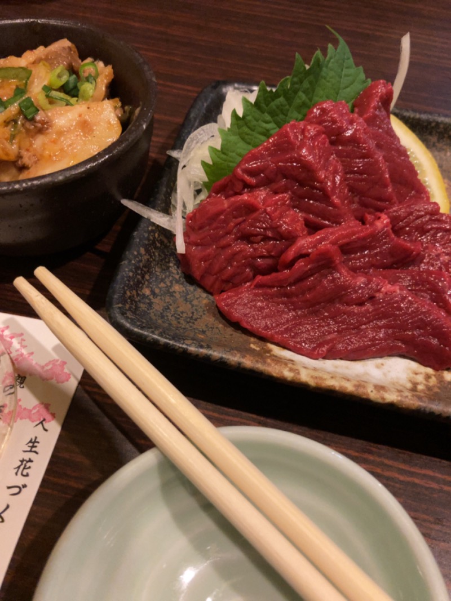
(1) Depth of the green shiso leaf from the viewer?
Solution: About 23.8cm
